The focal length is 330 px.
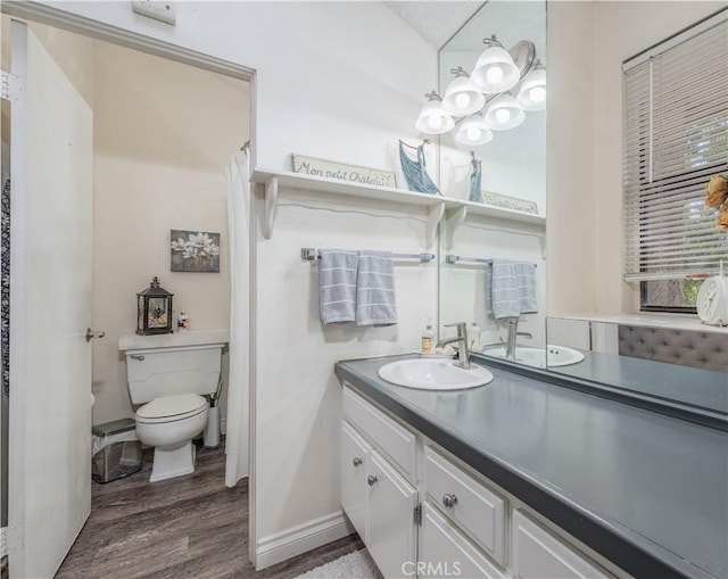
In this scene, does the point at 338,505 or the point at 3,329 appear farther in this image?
the point at 338,505

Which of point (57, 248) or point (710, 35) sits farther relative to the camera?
point (57, 248)

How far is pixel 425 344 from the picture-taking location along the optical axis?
5.66 feet

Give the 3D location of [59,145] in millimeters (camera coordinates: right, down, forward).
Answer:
(-1254, -595, 1348)

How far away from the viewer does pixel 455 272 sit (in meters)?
1.78

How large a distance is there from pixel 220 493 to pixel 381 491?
1246 millimetres

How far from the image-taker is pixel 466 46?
1709 millimetres

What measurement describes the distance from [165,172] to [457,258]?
2259mm

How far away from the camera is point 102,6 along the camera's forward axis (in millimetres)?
1130

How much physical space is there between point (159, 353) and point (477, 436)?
7.19 ft

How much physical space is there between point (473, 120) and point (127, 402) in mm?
2925

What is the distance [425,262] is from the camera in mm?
1782

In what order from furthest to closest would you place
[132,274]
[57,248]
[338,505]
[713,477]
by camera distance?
[132,274] > [338,505] > [57,248] > [713,477]

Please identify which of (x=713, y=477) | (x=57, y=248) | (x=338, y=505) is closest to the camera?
(x=713, y=477)

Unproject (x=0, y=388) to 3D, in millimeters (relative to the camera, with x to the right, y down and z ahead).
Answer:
(-1278, 348, 1149)

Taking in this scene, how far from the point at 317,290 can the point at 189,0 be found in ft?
4.07

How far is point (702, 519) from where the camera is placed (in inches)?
20.5

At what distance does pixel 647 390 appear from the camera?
3.28ft

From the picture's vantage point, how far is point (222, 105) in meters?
2.70

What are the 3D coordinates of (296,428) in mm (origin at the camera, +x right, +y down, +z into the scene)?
(-310, 636, 1499)

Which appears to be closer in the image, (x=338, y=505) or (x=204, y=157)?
(x=338, y=505)

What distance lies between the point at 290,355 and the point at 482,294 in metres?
0.99

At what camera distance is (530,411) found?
0.97 meters
